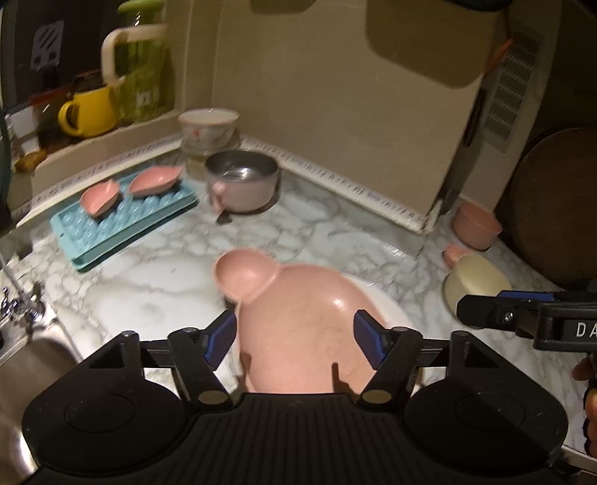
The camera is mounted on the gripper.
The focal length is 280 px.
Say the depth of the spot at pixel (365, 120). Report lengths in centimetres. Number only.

37.8

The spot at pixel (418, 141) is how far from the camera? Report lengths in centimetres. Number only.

34.8

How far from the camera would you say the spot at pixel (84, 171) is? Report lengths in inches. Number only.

14.2

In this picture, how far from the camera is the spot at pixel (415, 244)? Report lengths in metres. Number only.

0.416

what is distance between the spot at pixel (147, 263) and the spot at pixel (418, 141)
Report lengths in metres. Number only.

0.409

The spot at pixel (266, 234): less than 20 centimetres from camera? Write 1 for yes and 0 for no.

0

